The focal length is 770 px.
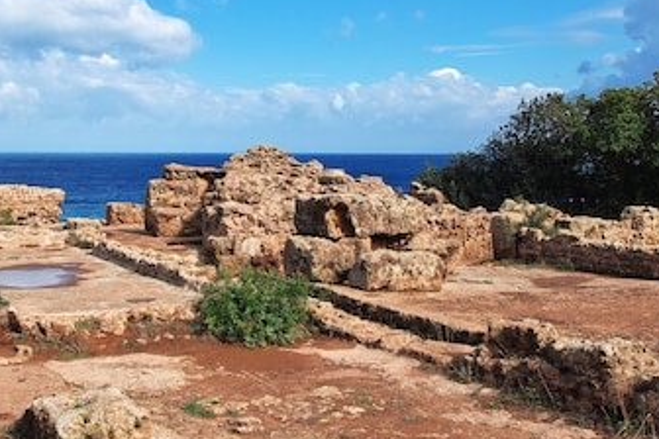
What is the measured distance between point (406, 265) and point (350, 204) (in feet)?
5.63

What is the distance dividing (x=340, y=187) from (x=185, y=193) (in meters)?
5.11

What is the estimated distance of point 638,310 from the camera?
11497 millimetres

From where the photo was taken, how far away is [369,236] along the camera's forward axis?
1363cm

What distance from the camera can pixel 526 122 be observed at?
94.7 feet

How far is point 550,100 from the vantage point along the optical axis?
2840 centimetres

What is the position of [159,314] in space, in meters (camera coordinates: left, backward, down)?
(2.34, -10.56, 1.30)

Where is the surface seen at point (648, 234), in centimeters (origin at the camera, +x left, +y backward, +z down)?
(-728, -1856, 31)

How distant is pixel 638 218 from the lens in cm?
1856

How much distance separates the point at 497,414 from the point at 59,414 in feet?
12.4

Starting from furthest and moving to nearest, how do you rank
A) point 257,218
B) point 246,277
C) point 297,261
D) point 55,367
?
point 257,218 → point 297,261 → point 246,277 → point 55,367

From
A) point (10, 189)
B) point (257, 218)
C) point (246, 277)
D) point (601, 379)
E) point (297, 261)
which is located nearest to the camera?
point (601, 379)

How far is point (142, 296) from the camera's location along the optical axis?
12.1 metres

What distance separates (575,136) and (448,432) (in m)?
21.1

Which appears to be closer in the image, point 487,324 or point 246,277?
point 487,324

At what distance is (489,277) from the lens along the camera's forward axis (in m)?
14.5

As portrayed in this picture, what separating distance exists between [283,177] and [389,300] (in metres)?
8.74

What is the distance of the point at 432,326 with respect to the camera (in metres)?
9.77

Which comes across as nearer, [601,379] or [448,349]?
[601,379]

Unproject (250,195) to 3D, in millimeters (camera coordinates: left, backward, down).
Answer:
(1850, -17753, -569)

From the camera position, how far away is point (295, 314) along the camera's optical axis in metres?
10.5

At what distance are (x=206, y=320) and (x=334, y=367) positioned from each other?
224 cm

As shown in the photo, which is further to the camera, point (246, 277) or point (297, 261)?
point (297, 261)
